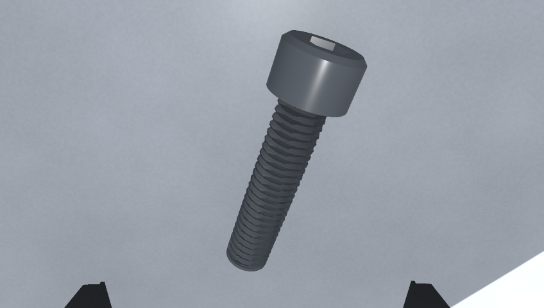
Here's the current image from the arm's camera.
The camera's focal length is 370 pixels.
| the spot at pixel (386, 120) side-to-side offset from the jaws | Right 3 cm |
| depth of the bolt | 8 cm |
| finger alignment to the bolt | Right 1 cm, up 5 cm |
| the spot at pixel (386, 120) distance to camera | 9 cm |
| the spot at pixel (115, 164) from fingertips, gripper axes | Left 4 cm, up 4 cm, forward 1 cm |
